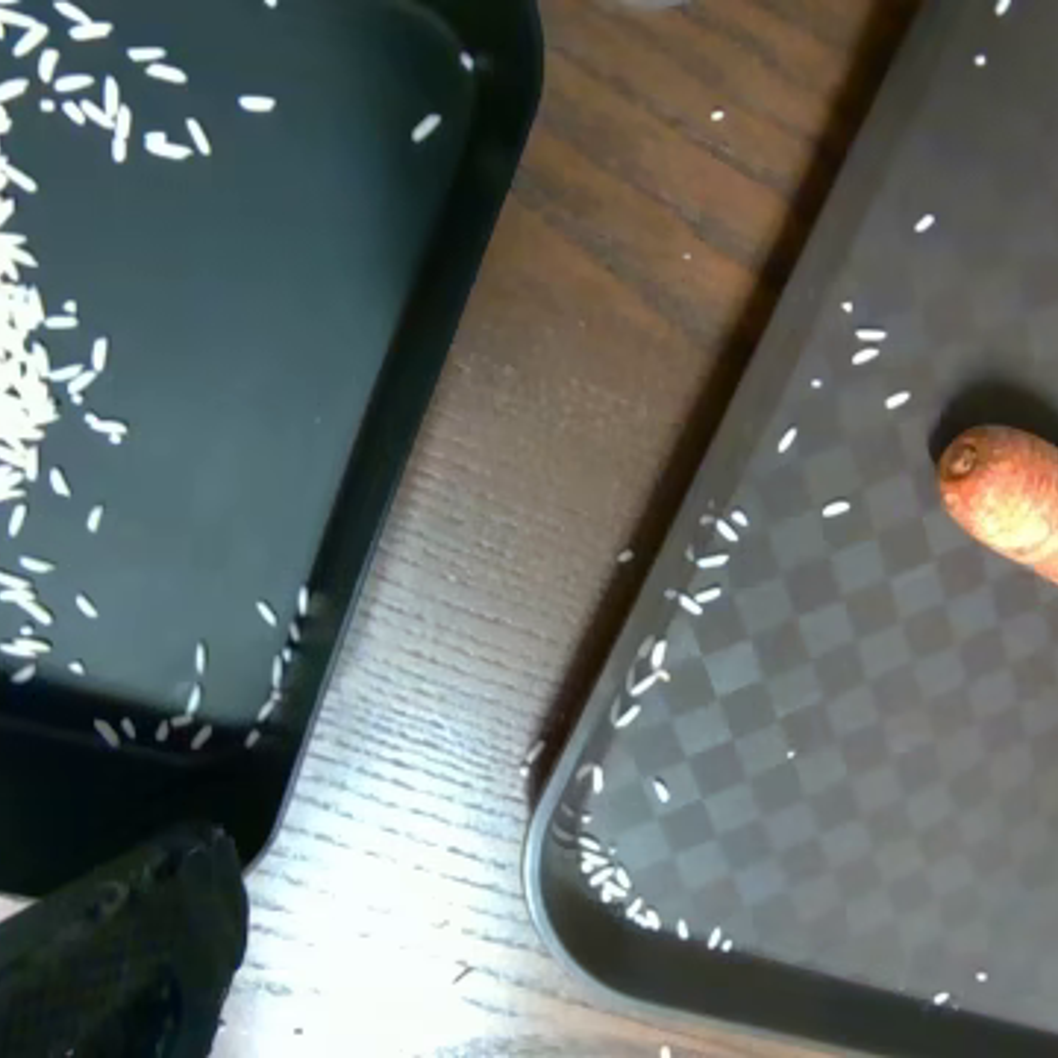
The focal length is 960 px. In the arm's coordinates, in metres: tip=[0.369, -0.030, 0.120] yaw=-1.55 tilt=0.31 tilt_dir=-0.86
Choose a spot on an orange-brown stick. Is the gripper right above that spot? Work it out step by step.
Orange-brown stick: at (1027, 501)
Where the gripper would land: (524, 535)
Error right in the picture: about 0.108 m
Error up in the picture: about 0.011 m
Picture right, in the arm's axes = (cos(yaw), sin(yaw)) = (cos(-1.55), sin(-1.55)) = (0.021, -1.000)
Picture up, in the arm's axes = (-sin(yaw), cos(yaw)) = (1.000, 0.021)
Move = error right * picture right + error up * picture up = 0.108 * (0.021, -1.000) + 0.011 * (1.000, 0.021) = (0.013, -0.108) m
Goal = tip + move = (0.369, -0.030) + (0.013, -0.108) = (0.382, -0.138) m
Distance to move = sqrt(0.013^2 + (-0.108)^2) = 0.109 m
Lined up (within 0.02 m)? 0.109 >= 0.02, so no
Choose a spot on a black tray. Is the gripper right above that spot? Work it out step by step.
Black tray: at (263, 263)
Where the gripper would land: (524, 535)
Error right in the picture: about -0.050 m
Error up in the picture: about 0.059 m
Picture right, in the arm's axes = (cos(yaw), sin(yaw)) = (cos(-1.55), sin(-1.55)) = (0.021, -1.000)
Picture up, in the arm's axes = (-sin(yaw), cos(yaw)) = (1.000, 0.021)
Move = error right * picture right + error up * picture up = -0.050 * (0.021, -1.000) + 0.059 * (1.000, 0.021) = (0.058, 0.051) m
Goal = tip + move = (0.369, -0.030) + (0.058, 0.051) = (0.427, 0.021) m
Distance to move = sqrt(0.058^2 + 0.051^2) = 0.077 m
Lined up (within 0.02 m)? 0.077 >= 0.02, so no
